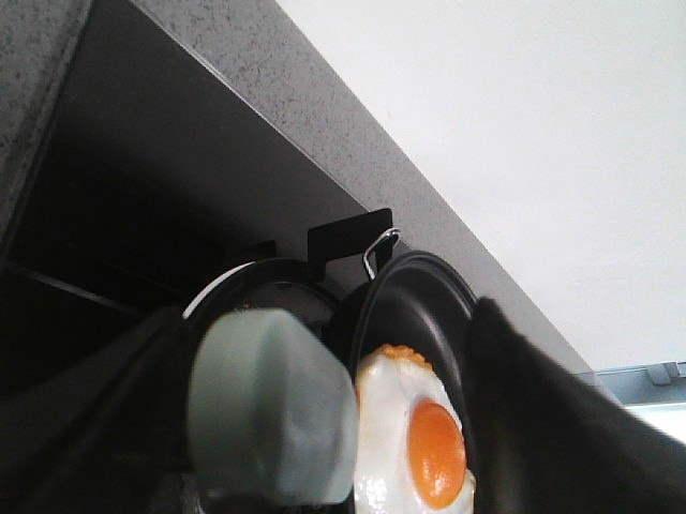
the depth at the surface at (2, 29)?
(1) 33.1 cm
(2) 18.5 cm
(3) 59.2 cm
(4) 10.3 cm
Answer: 2
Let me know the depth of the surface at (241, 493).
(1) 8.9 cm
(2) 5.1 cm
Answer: 1
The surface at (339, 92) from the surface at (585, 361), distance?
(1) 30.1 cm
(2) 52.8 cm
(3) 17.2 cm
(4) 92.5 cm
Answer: 4
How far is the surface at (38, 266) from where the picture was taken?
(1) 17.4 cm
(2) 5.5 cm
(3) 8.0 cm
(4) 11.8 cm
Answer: 1
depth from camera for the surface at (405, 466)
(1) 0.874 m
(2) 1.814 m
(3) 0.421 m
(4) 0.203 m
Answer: 4
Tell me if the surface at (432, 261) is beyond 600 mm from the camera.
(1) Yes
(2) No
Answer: 2
